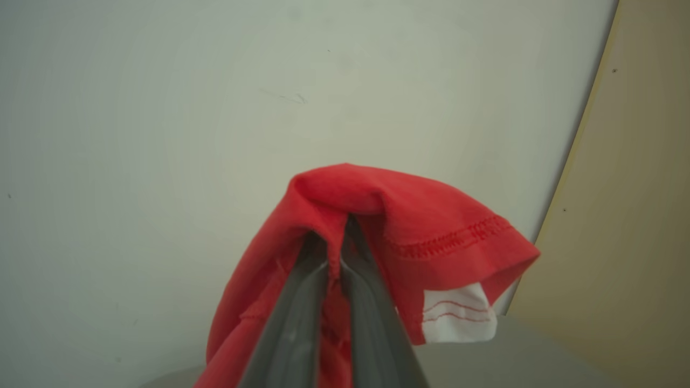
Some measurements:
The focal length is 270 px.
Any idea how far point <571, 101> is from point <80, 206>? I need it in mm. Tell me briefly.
Around 1034 mm, point to point.

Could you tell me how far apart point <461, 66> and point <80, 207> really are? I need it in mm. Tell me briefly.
roughly 683 mm

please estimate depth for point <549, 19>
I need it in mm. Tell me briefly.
Close to 547 mm.

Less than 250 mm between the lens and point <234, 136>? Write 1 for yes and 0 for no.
0

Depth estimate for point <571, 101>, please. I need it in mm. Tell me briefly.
Looks like 643 mm.

